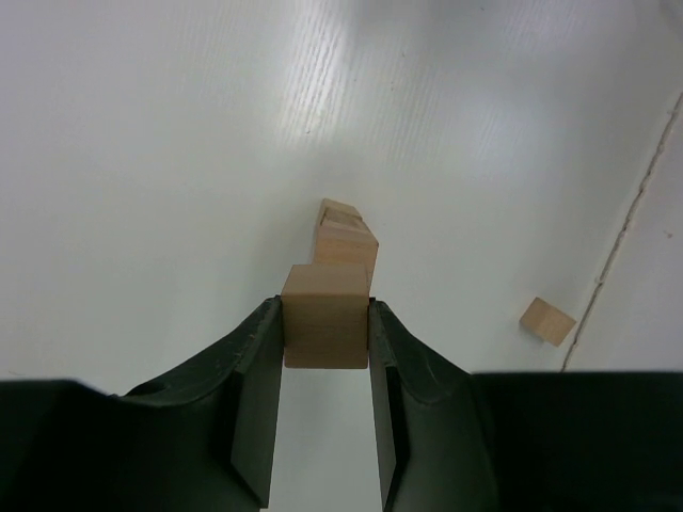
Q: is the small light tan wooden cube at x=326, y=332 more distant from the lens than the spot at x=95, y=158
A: No.
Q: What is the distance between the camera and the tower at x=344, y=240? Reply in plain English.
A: The range from the camera to the tower at x=344, y=240 is 200 mm.
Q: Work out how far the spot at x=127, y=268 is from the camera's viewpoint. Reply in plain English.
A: The camera's distance to the spot at x=127, y=268 comes out to 370 mm.
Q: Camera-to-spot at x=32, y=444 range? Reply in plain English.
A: The spot at x=32, y=444 appears at a camera distance of 34 mm.
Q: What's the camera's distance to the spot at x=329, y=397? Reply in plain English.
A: From the viewpoint of this photo, the spot at x=329, y=397 is 416 mm away.
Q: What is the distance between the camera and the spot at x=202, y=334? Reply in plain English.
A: The estimated depth of the spot at x=202, y=334 from the camera is 391 mm.
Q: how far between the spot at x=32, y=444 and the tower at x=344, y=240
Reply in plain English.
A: Straight-line distance, the spot at x=32, y=444 to the tower at x=344, y=240: 170 mm.
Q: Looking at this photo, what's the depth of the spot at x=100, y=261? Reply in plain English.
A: The estimated depth of the spot at x=100, y=261 from the camera is 367 mm.
